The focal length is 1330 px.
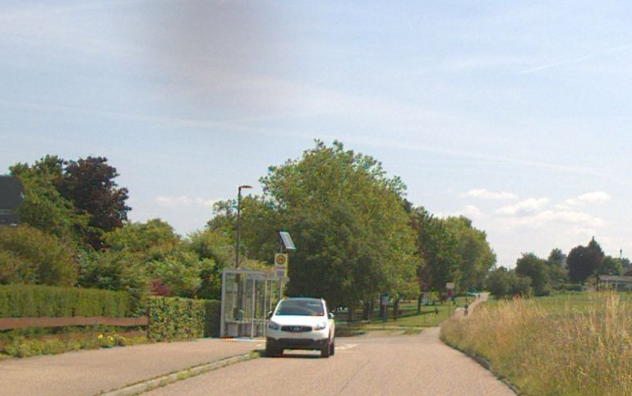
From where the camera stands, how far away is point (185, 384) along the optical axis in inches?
929

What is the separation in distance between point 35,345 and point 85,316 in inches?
206

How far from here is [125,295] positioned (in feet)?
122

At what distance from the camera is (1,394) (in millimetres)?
18294

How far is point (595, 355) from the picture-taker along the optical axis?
49.7 feet

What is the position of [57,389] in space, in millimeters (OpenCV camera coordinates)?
(-3737, 2669, 19653)

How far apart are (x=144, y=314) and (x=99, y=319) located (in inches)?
274

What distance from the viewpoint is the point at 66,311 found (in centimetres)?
3099

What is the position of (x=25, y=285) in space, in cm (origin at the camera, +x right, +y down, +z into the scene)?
(-688, 201, 3243)

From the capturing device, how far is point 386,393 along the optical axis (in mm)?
22061

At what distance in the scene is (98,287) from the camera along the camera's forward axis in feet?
125

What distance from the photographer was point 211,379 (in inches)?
984

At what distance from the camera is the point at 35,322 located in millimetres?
28188

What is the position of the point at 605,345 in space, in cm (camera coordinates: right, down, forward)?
(315, 152, 1418)
